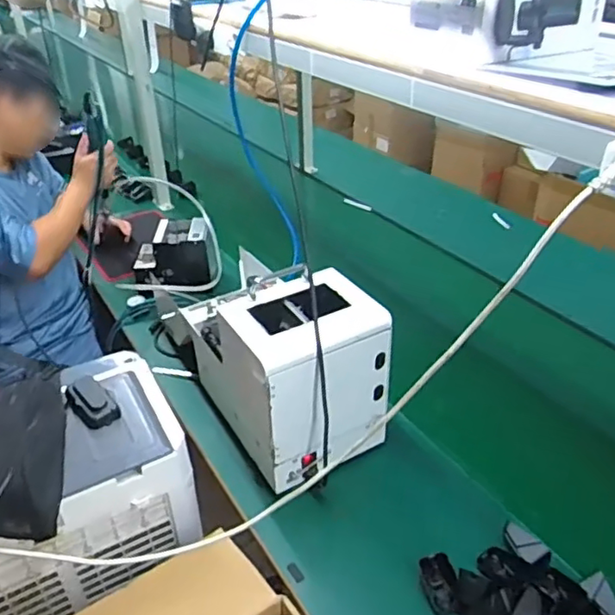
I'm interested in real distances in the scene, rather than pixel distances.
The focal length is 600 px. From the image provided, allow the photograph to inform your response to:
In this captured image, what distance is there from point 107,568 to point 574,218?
2425 mm

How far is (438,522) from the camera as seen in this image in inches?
40.18

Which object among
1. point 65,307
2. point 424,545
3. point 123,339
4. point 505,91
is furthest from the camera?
point 65,307

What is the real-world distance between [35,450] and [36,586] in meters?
0.238

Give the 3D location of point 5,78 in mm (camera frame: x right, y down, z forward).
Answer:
(-774, -586, 1518)

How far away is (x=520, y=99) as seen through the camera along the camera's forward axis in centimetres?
68.3

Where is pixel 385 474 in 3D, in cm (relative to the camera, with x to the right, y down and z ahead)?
(14.2, 30.2, 108.3)

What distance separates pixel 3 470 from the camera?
829 millimetres

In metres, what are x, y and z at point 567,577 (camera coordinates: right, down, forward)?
(0.396, 0.412, 0.918)

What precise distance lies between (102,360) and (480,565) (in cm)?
76.9

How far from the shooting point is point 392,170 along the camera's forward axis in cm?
275.0

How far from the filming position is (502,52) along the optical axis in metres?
0.771

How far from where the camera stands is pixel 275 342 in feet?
2.948

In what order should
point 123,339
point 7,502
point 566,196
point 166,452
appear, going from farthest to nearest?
point 566,196, point 123,339, point 166,452, point 7,502

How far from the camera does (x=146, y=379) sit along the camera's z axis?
1089 mm

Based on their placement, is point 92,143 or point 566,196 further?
point 566,196

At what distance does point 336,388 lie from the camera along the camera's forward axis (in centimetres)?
91.4

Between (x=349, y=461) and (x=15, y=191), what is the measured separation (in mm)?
1186

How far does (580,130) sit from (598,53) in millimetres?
284

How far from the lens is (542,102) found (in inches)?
25.97

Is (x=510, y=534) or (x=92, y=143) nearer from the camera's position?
(x=510, y=534)

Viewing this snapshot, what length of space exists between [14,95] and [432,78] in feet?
4.045

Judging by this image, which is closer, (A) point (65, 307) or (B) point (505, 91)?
(B) point (505, 91)
